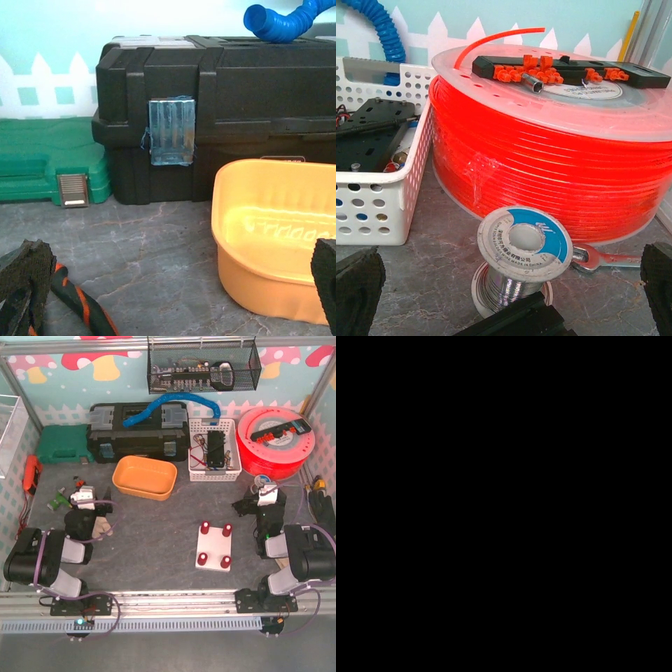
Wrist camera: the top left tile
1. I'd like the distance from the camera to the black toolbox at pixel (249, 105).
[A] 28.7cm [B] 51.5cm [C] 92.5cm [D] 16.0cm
A
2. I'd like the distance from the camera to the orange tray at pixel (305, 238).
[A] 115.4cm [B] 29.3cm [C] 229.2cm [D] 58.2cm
B
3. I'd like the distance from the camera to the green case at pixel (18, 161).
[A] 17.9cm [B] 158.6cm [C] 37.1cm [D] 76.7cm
C
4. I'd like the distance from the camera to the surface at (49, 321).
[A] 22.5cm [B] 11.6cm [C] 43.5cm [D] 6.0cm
A
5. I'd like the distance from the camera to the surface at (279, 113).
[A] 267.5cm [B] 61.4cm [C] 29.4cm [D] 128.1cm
C
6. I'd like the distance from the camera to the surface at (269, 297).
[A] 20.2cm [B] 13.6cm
A
